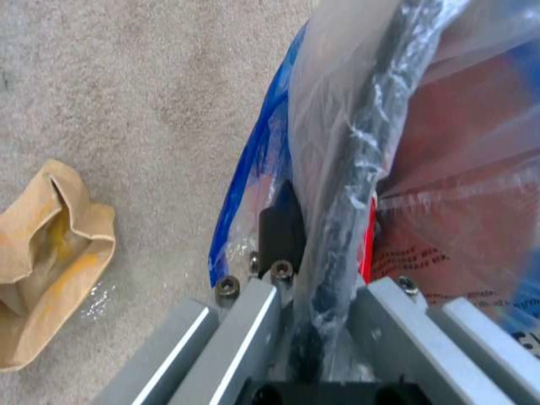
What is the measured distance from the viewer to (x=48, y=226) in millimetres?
311

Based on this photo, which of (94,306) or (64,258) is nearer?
(64,258)

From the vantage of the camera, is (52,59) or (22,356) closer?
(22,356)

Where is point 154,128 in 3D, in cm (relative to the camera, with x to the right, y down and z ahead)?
(-15.5, -7.4, 36.9)

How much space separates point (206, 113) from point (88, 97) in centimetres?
14.7

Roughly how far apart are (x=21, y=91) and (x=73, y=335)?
23.3cm

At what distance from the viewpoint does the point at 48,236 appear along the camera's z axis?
31.4 cm

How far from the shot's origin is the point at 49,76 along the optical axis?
329mm

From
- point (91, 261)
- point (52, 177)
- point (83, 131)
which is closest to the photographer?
point (52, 177)

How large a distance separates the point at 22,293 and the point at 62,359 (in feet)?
0.280

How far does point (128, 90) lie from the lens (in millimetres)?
357

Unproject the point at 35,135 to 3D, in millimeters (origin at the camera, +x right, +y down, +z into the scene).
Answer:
(-282, -60, 328)

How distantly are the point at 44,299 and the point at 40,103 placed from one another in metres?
0.174

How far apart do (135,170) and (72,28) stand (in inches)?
5.73

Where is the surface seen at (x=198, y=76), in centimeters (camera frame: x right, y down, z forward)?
(-9.9, -13.1, 38.2)

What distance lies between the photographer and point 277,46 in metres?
0.414

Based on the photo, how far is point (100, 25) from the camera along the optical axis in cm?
34.2

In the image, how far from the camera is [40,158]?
33.1 cm

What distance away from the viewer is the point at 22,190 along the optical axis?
326 mm

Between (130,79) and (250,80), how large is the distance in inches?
6.36

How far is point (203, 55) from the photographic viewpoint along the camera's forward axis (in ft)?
1.256

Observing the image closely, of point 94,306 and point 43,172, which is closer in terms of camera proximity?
point 43,172

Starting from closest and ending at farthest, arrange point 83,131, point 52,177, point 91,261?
point 52,177 < point 91,261 < point 83,131
